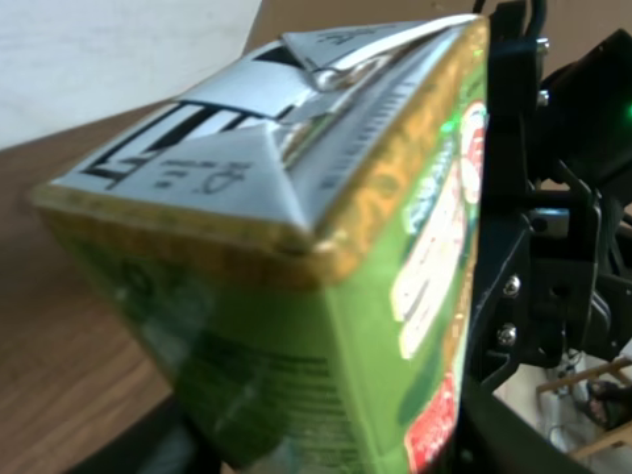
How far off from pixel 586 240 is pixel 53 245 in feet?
1.791

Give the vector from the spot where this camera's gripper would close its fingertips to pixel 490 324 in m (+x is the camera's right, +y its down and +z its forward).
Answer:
(0.060, -0.003, 0.054)

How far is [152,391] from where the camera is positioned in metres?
0.458

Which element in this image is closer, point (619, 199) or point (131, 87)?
point (619, 199)

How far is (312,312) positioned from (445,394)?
3.8 cm

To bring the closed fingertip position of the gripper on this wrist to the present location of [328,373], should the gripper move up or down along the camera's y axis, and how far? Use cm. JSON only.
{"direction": "up", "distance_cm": 2.0}

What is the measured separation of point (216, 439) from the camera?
6.8cm

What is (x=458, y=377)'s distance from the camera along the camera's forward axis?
2.92 inches

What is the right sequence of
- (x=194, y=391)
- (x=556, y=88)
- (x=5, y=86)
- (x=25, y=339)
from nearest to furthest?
(x=194, y=391), (x=556, y=88), (x=25, y=339), (x=5, y=86)

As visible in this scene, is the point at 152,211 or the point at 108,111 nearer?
the point at 152,211

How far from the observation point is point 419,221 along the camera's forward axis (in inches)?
1.96

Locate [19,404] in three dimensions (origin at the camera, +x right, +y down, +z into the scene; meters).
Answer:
(-0.272, 0.154, 0.396)

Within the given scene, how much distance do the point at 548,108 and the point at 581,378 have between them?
215.9 centimetres

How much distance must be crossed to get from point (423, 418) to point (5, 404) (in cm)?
46.2

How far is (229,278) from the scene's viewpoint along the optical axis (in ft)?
0.136

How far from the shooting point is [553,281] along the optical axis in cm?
16.2

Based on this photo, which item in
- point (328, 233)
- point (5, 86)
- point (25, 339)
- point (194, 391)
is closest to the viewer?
point (328, 233)

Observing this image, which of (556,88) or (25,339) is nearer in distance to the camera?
(556,88)

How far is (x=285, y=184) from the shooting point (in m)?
0.044

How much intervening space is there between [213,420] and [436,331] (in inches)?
1.39

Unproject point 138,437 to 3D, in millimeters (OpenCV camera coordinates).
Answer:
(-26, 30, 63)

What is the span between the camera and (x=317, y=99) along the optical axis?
62mm

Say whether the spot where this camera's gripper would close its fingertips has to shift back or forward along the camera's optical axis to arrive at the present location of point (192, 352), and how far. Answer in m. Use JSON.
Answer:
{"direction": "back", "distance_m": 0.042}

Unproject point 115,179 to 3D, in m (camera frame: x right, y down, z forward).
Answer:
(-0.024, -0.007, 0.053)

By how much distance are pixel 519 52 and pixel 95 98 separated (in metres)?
0.670

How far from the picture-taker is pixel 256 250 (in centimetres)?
3.9

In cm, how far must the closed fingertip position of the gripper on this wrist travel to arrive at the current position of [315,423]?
4.6
